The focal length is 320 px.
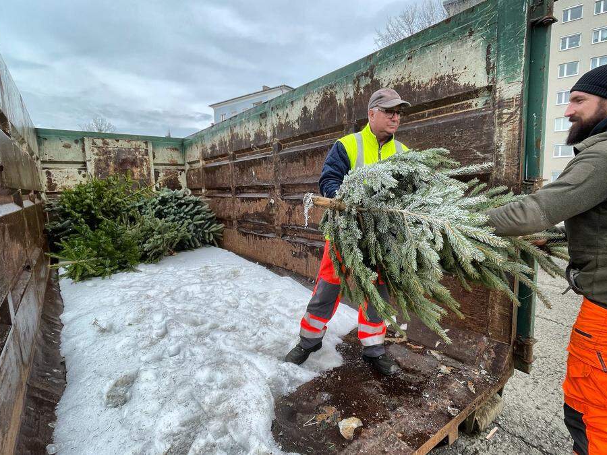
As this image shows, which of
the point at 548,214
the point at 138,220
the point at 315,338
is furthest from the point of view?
the point at 138,220

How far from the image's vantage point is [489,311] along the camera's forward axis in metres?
2.33

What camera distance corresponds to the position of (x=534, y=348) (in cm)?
318

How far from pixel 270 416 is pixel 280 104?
12.5 feet

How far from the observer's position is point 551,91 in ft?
78.8

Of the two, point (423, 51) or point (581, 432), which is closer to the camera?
point (581, 432)

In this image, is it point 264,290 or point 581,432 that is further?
point 264,290

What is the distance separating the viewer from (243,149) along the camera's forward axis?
5443 mm

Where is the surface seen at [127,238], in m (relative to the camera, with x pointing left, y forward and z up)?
(2.65, 5.07, -0.16)

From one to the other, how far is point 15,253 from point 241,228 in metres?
3.66

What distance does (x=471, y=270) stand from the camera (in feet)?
5.11

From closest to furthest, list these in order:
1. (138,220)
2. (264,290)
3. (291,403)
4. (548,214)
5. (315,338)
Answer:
1. (548,214)
2. (291,403)
3. (315,338)
4. (264,290)
5. (138,220)

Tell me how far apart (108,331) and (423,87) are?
341cm

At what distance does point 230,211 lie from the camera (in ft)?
20.1

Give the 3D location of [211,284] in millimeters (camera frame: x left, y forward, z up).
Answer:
(1210, 4373, -759)

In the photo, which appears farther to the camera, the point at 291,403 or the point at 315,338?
the point at 315,338

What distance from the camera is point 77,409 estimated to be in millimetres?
1956

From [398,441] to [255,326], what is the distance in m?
1.74

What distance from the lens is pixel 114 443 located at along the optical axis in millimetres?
1739

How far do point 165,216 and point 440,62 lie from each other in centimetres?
548

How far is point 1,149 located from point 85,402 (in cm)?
169

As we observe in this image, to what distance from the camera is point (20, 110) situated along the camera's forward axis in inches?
160

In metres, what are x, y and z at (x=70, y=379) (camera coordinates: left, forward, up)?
(1.52, 2.24, -1.00)
